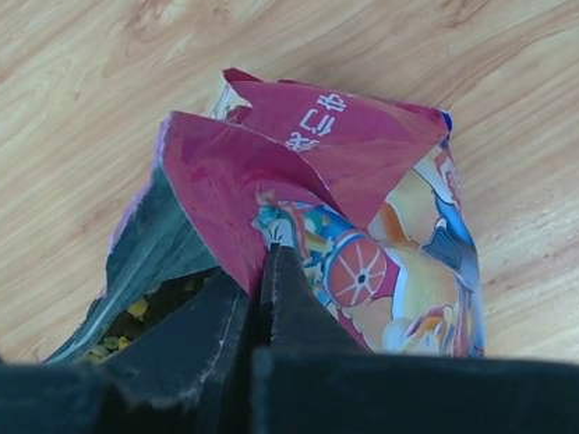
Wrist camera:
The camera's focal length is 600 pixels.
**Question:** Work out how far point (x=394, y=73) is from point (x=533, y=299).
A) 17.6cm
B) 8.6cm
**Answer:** A)

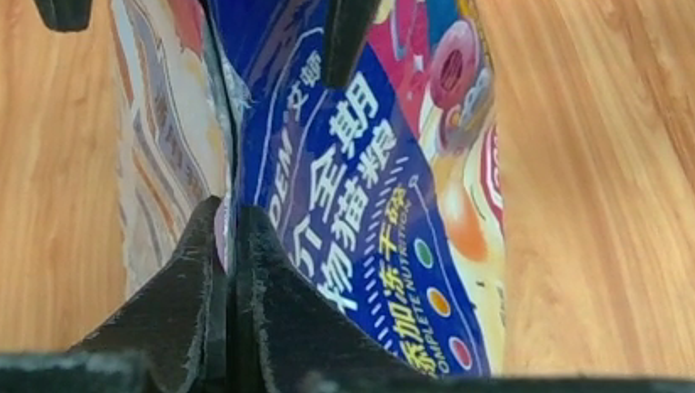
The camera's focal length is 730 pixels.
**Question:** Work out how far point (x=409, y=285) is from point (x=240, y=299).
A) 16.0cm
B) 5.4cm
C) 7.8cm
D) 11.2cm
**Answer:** A)

